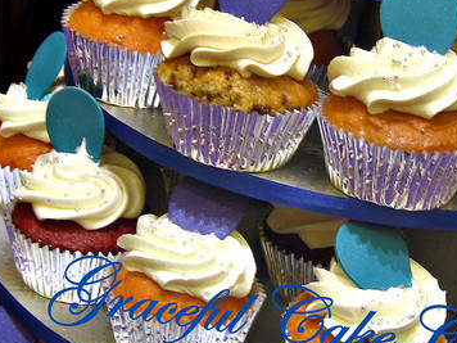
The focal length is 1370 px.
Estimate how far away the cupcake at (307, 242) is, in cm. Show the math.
Edge pixels: (259, 230), (338, 230)
Actual size ≈ 3.8 cm
Apparent size = 338 − 259 = 79 px
Depth = focal length × actual size / apparent size = 1370 × 3.8 / 79 = 65.9 cm
